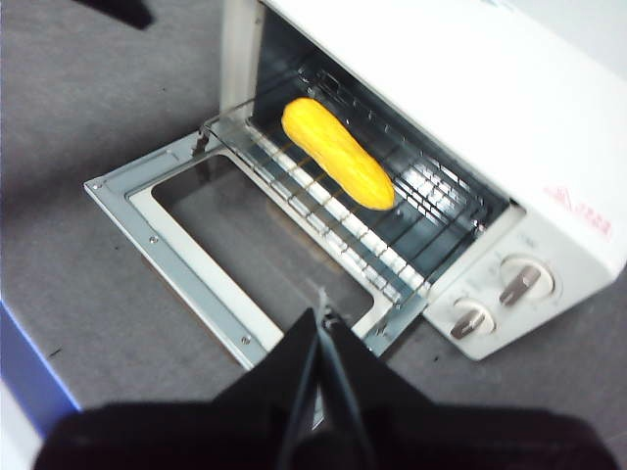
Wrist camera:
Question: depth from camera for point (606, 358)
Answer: 18.5 inches.

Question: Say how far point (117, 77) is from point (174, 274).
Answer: 11.8 inches.

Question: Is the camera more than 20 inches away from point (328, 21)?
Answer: Nope.

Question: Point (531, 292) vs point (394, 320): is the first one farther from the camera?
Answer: Nope.

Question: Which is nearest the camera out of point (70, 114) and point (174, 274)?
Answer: Point (174, 274).

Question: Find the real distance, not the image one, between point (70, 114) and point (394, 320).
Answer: 16.2 inches.

